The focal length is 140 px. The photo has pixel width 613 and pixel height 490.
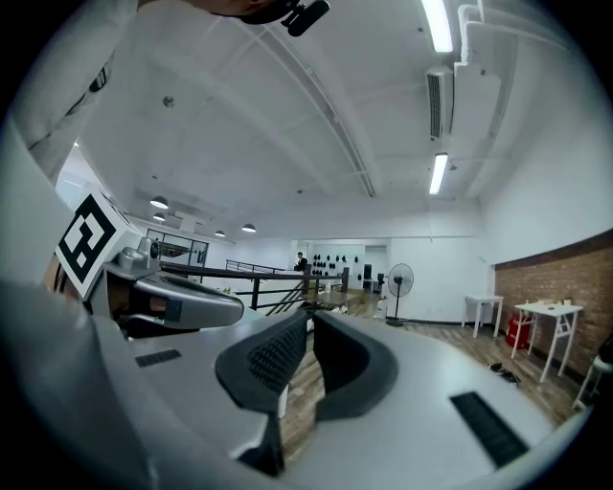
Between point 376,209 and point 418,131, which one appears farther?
point 376,209

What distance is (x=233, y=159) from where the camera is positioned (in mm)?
2945

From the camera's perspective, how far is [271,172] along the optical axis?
11.282 ft

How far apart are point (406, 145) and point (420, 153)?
1.094 feet

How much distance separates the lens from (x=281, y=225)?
214.63 inches

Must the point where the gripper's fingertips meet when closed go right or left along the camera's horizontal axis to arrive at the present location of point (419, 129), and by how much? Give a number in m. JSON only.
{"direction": "right", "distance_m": 1.688}

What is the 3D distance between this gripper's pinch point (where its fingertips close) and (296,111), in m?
2.756

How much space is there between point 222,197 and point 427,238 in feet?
20.870

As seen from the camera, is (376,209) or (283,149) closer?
(283,149)

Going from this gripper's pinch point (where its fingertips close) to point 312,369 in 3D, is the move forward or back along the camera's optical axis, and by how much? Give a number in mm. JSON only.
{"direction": "forward", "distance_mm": 1156}

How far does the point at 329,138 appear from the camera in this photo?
2.330 meters

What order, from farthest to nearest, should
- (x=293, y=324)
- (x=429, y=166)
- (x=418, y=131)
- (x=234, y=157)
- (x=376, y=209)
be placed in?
(x=376, y=209) > (x=234, y=157) > (x=429, y=166) > (x=418, y=131) > (x=293, y=324)

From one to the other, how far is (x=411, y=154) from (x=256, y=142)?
3.035 meters

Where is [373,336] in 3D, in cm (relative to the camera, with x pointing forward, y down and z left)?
(6.7, 5.2, -3.4)

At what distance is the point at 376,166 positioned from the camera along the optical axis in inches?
107.63

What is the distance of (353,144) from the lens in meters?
2.186

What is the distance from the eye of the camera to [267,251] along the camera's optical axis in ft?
18.891

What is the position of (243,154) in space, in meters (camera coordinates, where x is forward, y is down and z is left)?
(2.811, -1.963, 1.523)

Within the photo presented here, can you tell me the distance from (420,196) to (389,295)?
8.613 feet

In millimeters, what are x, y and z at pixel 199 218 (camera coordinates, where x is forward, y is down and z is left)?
(5556, -1021, 5037)

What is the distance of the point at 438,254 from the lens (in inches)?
104.12

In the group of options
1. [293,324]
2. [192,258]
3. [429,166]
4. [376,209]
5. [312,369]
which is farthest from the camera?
[192,258]

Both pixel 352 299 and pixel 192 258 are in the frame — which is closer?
pixel 352 299

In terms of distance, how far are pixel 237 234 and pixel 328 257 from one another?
14.647 ft

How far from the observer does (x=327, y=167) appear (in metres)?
3.179

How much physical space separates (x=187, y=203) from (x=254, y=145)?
4.603m

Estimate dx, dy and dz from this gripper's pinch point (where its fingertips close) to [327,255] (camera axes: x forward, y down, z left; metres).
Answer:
(6.150, 0.551, -0.705)
